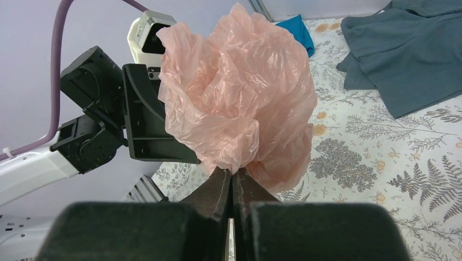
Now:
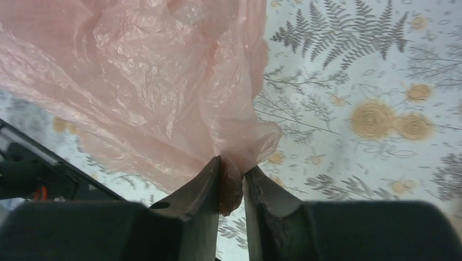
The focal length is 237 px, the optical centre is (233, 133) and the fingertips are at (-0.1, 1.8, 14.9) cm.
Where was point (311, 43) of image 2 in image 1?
[430, 195]
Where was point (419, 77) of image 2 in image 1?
out of view
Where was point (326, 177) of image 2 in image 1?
out of view
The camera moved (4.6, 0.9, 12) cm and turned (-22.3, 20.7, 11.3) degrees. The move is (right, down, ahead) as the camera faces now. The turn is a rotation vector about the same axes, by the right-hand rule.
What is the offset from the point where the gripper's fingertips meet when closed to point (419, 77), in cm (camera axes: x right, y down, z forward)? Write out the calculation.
Same point in image 1: out of view, so can't triangulate
Depth by eye ≈ 25.7 cm
Right of the camera ≈ 20.5 cm
Down from the camera ≈ -6.2 cm
From the fingertips = (right, down, depth) - fingertips = (20.5, -6.2, 25.7) - (-0.1, 1.8, 14.9) = (20.6, -8.0, 10.8) cm
Is that point where the fingertips would close? no
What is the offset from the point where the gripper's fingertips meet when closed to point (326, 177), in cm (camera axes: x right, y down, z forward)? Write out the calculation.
Same point in image 1: out of view, so can't triangulate
Depth by eye ≈ 27.5 cm
Right of the camera = (x - centre x) × depth / focal length = (326 - 233) × 27.5 / 237 = 10.8 cm
Down from the camera = (y - centre y) × depth / focal length = (177 - 133) × 27.5 / 237 = 5.1 cm
From the fingertips = (right, down, depth) - fingertips = (10.8, 5.1, 27.5) - (-0.1, 1.8, 14.9) = (10.9, 3.3, 12.6) cm
Is that point where the fingertips would close? no
